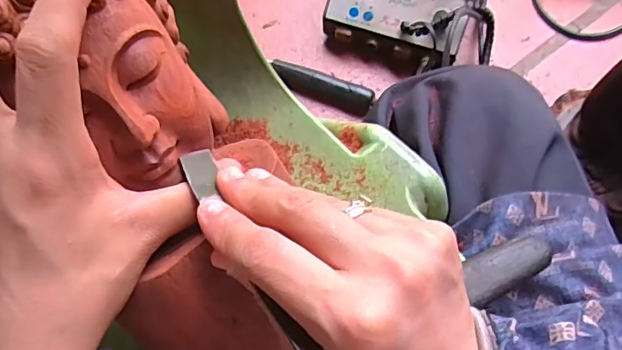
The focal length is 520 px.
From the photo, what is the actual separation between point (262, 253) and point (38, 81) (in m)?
0.092

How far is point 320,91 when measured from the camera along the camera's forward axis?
0.662 meters

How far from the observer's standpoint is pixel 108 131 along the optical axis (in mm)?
207

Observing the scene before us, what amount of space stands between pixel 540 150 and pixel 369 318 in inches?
10.06

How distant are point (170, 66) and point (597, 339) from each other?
21.5 cm

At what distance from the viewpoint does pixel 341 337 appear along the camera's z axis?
163 mm

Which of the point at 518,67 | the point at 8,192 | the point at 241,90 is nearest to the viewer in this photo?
the point at 8,192

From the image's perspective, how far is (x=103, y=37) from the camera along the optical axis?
0.197m

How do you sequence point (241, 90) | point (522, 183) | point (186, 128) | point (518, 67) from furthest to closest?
point (518, 67), point (241, 90), point (522, 183), point (186, 128)

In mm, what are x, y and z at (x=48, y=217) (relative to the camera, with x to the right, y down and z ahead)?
(-92, 15, 179)

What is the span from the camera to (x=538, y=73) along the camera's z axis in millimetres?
682

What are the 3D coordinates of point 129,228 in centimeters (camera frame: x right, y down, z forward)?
(-7.2, 2.1, 20.4)

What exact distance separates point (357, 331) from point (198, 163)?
0.108 meters

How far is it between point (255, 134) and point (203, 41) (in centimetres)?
7.5

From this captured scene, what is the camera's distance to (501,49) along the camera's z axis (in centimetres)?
69.6

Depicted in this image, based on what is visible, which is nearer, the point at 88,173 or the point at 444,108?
the point at 88,173

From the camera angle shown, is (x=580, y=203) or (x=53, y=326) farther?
(x=580, y=203)

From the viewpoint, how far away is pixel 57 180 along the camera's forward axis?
0.179 metres

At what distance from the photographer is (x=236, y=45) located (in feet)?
1.223

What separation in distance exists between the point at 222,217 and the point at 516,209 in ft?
0.757

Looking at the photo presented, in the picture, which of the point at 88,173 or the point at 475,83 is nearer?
the point at 88,173

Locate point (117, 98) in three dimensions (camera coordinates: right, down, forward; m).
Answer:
(-0.074, -0.029, 0.201)

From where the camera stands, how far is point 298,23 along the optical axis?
721 mm
